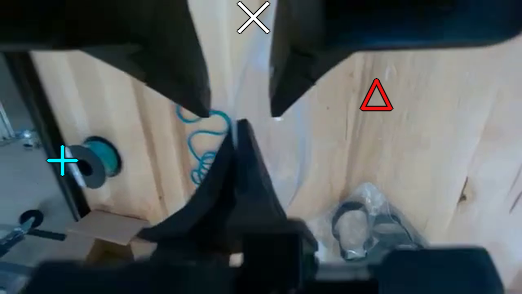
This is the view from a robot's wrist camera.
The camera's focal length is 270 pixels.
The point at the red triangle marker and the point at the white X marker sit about 0.148 m from each other.
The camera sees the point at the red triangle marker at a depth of 0.272 m.
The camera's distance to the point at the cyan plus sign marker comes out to 0.394 m.
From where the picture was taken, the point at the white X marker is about 0.267 m away.
